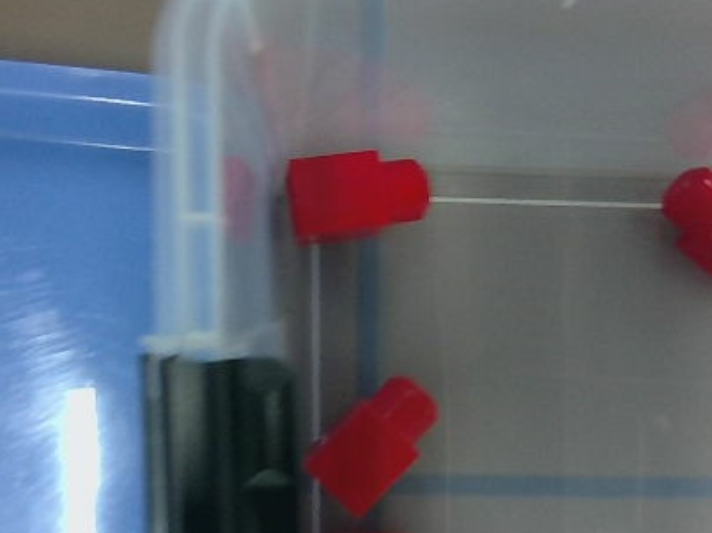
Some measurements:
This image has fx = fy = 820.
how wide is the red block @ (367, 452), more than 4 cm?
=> no
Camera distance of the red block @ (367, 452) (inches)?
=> about 12.3 in
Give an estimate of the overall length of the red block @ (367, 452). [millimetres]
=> about 54 mm
